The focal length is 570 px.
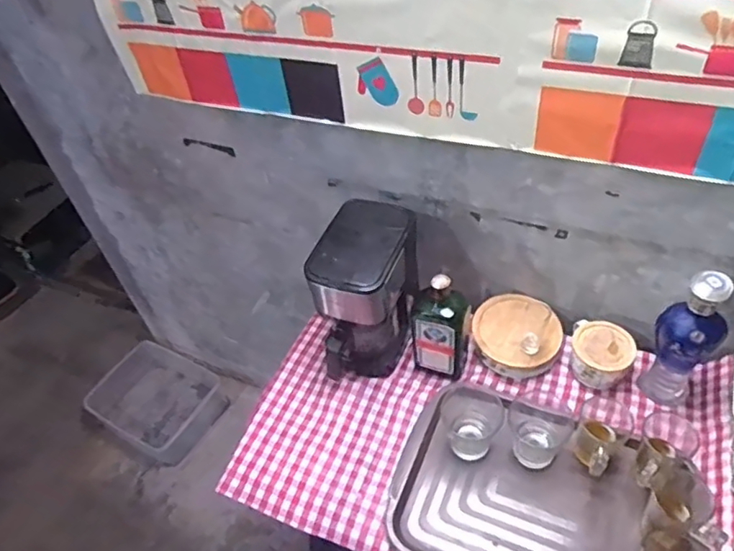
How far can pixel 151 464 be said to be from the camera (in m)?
1.667

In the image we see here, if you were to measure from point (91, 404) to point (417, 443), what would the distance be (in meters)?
1.262

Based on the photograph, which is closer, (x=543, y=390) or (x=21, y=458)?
(x=543, y=390)

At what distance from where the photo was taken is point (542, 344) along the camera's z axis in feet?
3.183

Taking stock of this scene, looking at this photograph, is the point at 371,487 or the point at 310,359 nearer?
the point at 371,487

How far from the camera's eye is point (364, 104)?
88.5 cm

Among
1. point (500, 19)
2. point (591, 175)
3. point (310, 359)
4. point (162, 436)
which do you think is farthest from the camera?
point (162, 436)

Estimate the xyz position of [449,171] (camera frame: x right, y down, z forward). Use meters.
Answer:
(0.132, -0.167, 0.906)

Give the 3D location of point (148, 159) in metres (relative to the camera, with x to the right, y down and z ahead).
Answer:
(-0.463, -0.246, 1.204)

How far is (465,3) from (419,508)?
712mm

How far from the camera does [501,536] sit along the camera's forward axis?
2.713 feet

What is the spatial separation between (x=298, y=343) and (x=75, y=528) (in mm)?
1004

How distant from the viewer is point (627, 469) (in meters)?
0.863

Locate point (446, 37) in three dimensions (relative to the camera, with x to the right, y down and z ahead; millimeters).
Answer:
(109, -325, 772)

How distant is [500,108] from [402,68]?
0.152 m

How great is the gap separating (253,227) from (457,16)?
0.674 m

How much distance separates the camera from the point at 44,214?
8.267 ft

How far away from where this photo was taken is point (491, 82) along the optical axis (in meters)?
0.782

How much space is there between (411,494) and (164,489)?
3.371 ft

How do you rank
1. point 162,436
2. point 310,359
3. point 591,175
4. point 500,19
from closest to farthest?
point 500,19, point 591,175, point 310,359, point 162,436

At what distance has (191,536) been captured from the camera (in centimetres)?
151.8

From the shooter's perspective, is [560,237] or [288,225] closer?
[560,237]

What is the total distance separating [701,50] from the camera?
0.647 m
